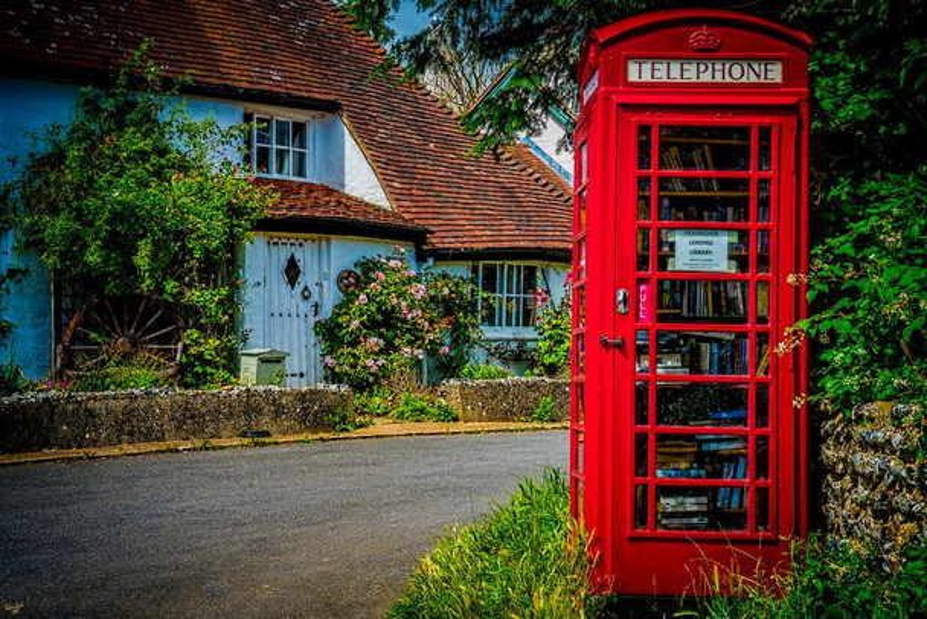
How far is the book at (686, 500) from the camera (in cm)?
481.6
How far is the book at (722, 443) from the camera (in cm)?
482.4
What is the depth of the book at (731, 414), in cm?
480.1
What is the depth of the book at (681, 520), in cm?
480.9
